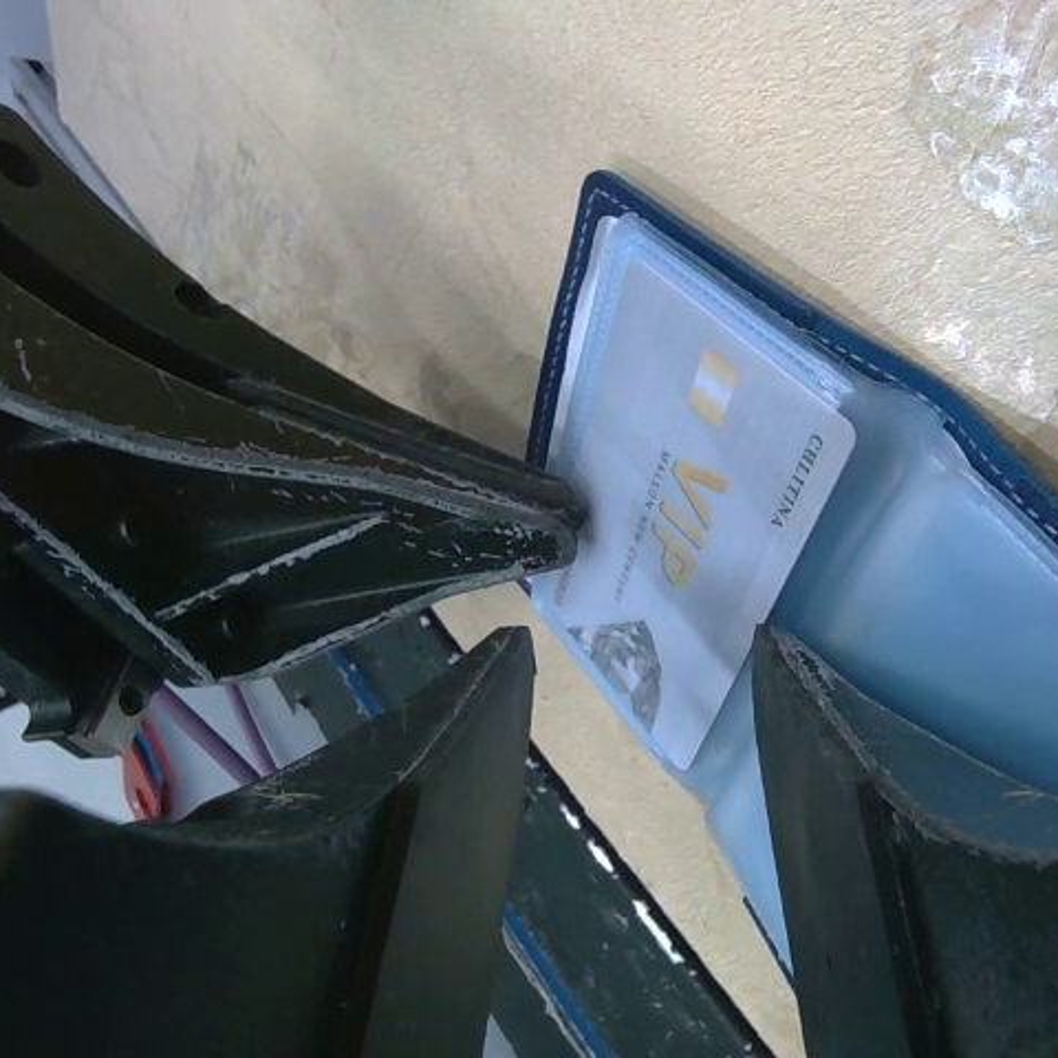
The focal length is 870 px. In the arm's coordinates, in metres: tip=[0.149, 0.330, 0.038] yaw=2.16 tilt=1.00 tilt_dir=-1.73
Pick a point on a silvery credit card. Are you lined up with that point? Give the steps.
Silvery credit card: pixel (704, 439)
Where the gripper would land, going straight down: (697, 626)
Offset right in the picture ≈ 0.003 m
Offset up in the picture ≈ 0.035 m
Picture right, in the arm's axes = (cos(yaw), sin(yaw)) = (cos(2.16), sin(2.16)) = (-0.556, 0.831)
Picture up, in the arm's axes = (-sin(yaw), cos(yaw)) = (-0.831, -0.556)
Move = offset right × picture right + offset up × picture up = 0.003 × (-0.556, 0.831) + 0.035 × (-0.831, -0.556) = (-0.031, -0.017) m
Goal = tip + move = (0.149, 0.330) + (-0.031, -0.017) = (0.118, 0.313) m
Distance to move = √((-0.031)² + (-0.017)²) = 0.035 m
Lined up (within 0.02 m)? 0.035 ≥ 0.02, so no
